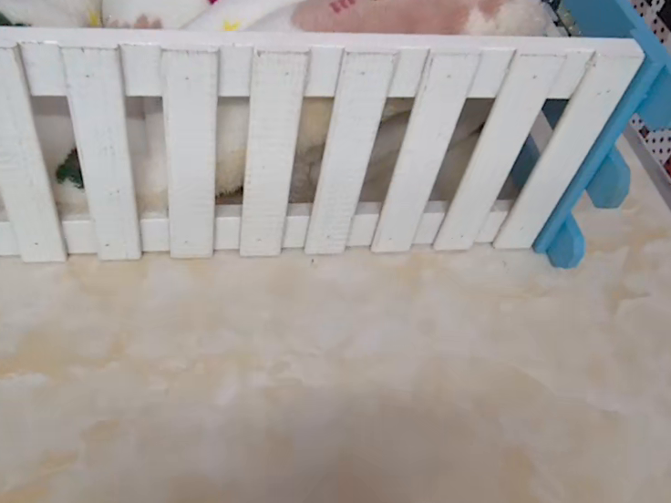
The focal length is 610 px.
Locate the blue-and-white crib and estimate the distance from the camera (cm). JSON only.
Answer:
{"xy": [244, 145], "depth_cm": 25.2}

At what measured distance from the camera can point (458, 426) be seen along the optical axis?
0.26 metres

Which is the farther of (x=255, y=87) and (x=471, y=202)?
(x=471, y=202)

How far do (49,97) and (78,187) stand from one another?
0.133 ft

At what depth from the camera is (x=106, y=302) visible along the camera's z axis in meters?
0.26

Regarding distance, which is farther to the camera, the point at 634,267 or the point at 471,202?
the point at 634,267

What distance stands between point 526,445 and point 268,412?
0.357ft

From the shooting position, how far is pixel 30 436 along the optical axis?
0.22 metres

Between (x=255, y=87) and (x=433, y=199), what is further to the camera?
(x=433, y=199)

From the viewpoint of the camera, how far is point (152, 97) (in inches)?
8.95

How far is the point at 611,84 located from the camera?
0.856ft

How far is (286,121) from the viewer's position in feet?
0.78

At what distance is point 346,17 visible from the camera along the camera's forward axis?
252mm

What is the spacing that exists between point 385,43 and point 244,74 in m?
0.05

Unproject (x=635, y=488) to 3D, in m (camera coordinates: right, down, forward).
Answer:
(0.121, 0.091, 0.263)

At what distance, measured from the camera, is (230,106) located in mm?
239

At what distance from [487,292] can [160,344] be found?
0.16 m

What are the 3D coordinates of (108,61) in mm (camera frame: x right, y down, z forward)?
(-78, -60, 203)
